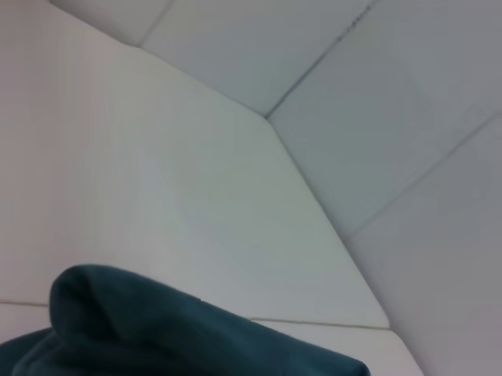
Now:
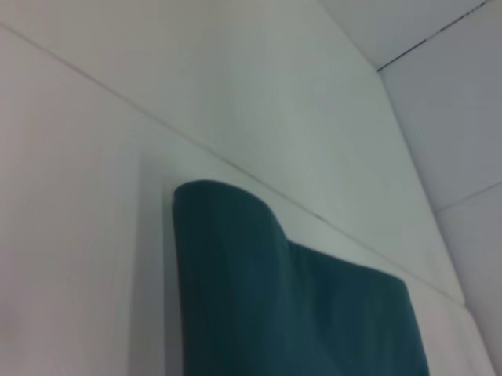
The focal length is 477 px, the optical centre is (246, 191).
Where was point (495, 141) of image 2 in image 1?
[379, 162]
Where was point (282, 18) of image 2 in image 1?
[142, 112]
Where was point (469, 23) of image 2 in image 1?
[331, 58]
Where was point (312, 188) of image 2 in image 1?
[192, 285]
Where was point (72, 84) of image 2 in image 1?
out of view
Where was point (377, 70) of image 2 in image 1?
[265, 117]
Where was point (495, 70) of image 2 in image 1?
[363, 97]
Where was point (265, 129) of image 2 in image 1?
[128, 246]
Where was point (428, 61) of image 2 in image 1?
[305, 100]
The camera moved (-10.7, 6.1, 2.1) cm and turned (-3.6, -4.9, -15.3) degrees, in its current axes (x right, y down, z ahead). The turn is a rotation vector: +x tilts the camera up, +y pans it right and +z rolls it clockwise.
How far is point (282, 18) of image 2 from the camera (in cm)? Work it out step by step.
Same point in image 1: (142, 112)
Lens distortion: small
Without the rotation = (142, 112) rotated by (3.6, 4.9, 15.3) degrees = (211, 63)
Parallax in x = 211 - 282 = -71 px
Pixels from centre = 211 - 246 = -35 px
Depth = (focal length * move right - pixels from centre * move ahead) / parallax = (477 * (-10.7) - (-35) * 2.1) / (-71) = (-5103.9 - (-73.5)) / (-71) = -5030.4 / (-71) = 70.9 cm
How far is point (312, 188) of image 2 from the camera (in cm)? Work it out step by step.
Same point in image 1: (192, 285)
Lens distortion: small
Without the rotation = (192, 285) rotated by (3.6, 4.9, 15.3) degrees = (214, 242)
Parallax in x = 214 - 312 = -98 px
Pixels from centre = 214 - 246 = -32 px
Depth = (focal length * move right - pixels from centre * move ahead) / parallax = (477 * (-10.7) - (-32) * 2.1) / (-98) = (-5103.9 - (-67.2)) / (-98) = -5036.7 / (-98) = 51.4 cm
